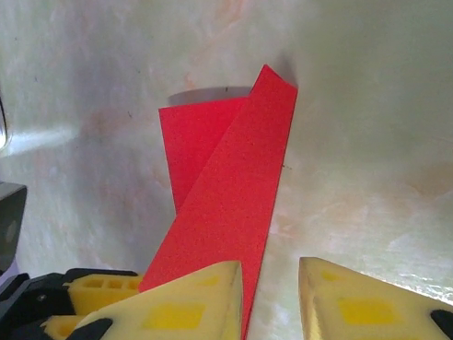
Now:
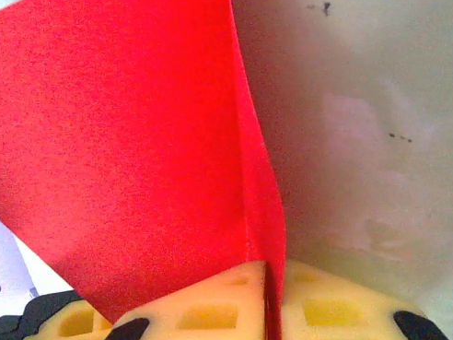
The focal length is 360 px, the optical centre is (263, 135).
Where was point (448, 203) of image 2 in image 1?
[308, 200]
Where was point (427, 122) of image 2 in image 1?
[297, 159]
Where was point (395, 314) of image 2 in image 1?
on the gripper
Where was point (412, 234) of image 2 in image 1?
[296, 220]
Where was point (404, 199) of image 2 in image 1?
[291, 200]
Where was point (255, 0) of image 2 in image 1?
[223, 94]
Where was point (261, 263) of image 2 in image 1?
on the gripper
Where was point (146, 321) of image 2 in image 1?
on the gripper
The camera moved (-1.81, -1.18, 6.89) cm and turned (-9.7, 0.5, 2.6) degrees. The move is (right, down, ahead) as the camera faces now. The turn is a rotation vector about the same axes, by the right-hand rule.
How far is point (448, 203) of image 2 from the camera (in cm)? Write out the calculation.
Same point in image 1: (308, 200)
Lens distortion: small
With the camera's turn undone = (308, 200) rotated by (9.7, -0.5, -2.6) degrees = (306, 136)
Shift in x = 306 - 448 = -142 px
Pixels from centre = 306 - 263 = 43 px
Depth = (focal length · move right - pixels from centre · move ahead) / shift = (360 · (-1.81) - 43 · 6.89) / (-142) = (-651.6 - 296.27) / (-142) = -947.87 / (-142) = 6.7 cm
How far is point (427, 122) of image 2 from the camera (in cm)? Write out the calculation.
Same point in image 1: (297, 159)
Lens distortion: small
With the camera's turn undone = (297, 159) rotated by (9.7, -0.5, -2.6) degrees = (294, 96)
Shift in x = 294 - 427 = -133 px
Pixels from centre = 294 - 263 = 31 px
Depth = (focal length · move right - pixels from centre · move ahead) / shift = (360 · (-1.81) - 31 · 6.89) / (-133) = (-651.6 - 213.59) / (-133) = -865.19 / (-133) = 6.5 cm
